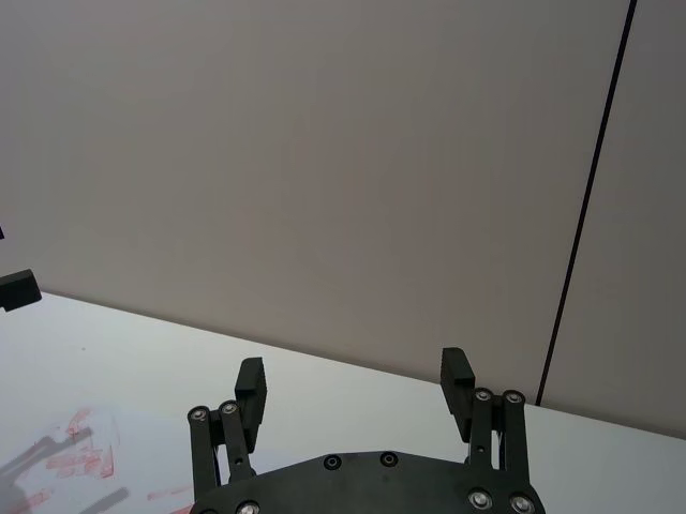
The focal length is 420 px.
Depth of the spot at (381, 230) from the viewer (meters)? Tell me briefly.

Estimated at 0.415 m.

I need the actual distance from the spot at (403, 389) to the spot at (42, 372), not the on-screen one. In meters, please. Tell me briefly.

Straight line: 0.385 m.

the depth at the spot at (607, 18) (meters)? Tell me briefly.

The camera is 0.296 m from the spot at (607, 18).

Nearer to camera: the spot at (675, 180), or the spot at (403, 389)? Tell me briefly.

It looks like the spot at (675, 180) is nearer.

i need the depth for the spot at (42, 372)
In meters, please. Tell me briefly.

Its depth is about 0.446 m.

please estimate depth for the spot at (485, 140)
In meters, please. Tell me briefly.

Close to 0.352 m.

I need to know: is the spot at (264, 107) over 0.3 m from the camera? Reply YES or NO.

YES

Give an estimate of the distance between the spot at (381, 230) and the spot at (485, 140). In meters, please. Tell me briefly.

I get 0.125 m.

